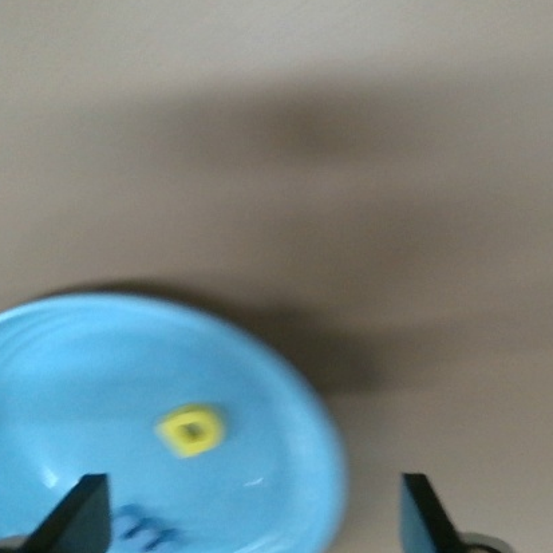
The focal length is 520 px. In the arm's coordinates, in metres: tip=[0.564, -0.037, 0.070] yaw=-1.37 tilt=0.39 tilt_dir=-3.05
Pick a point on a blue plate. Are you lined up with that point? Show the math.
Blue plate: pixel (4, 392)
Spot straight below the gripper: (270, 374)
Error right in the image: about -0.124 m
Error up in the image: about -0.017 m
Image right, in the arm's axes = (cos(yaw), sin(yaw)) = (cos(-1.37), sin(-1.37)) = (0.199, -0.980)
Image up, in the arm's axes = (-sin(yaw), cos(yaw)) = (0.980, 0.199)
Move = error right * image right + error up * image up = -0.124 * (0.199, -0.980) + (-0.017) * (0.980, 0.199) = (-0.041, 0.118) m
Goal = tip + move = (0.564, -0.037) + (-0.041, 0.118) = (0.523, 0.081) m
Distance to move = sqrt((-0.041)^2 + 0.118^2) = 0.125 m
Lined up (within 0.02 m)? 0.125 >= 0.02, so no
